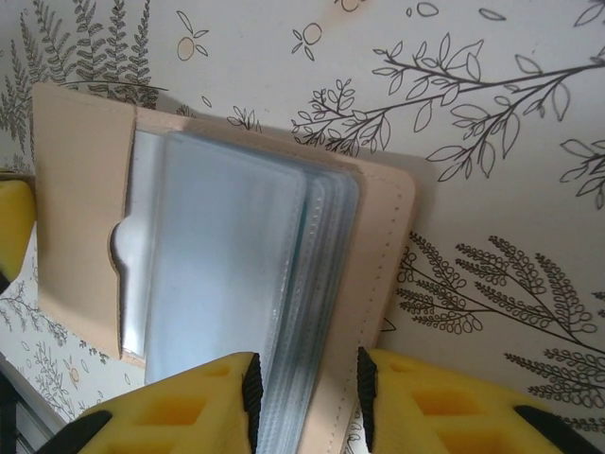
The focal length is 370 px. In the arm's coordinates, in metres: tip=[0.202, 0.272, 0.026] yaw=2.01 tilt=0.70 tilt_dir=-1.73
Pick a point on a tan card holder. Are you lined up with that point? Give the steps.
Tan card holder: at (85, 131)
Spot straight below the gripper: (326, 356)
Error right in the image ≈ -0.098 m
Error up in the image ≈ 0.071 m
Image right, in the arm's axes = (cos(yaw), sin(yaw)) = (cos(2.01), sin(2.01)) = (-0.425, 0.905)
Image up, in the arm's axes = (-sin(yaw), cos(yaw)) = (-0.905, -0.425)
Move = error right * image right + error up * image up = -0.098 * (-0.425, 0.905) + 0.071 * (-0.905, -0.425) = (-0.023, -0.119) m
Goal = tip + move = (0.202, 0.272) + (-0.023, -0.119) = (0.179, 0.153) m
Length of the move = sqrt((-0.023)^2 + (-0.119)^2) = 0.121 m
Lined up (within 0.02 m)? 0.121 >= 0.02, so no
